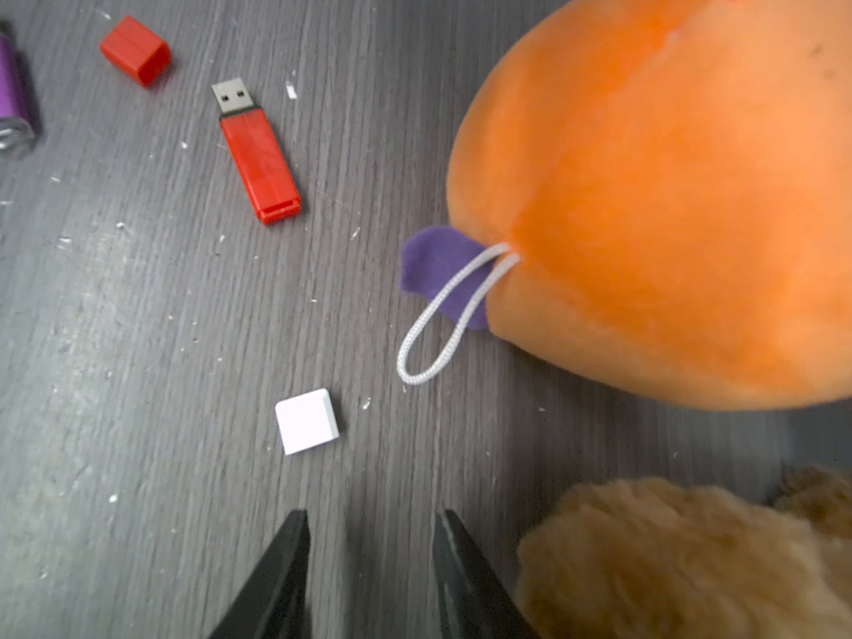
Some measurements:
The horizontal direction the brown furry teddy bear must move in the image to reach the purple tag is left.
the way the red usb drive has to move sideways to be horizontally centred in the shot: right.
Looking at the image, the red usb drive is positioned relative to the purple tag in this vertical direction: up.
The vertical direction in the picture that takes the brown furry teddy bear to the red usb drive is up.
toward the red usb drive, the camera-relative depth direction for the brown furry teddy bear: farther
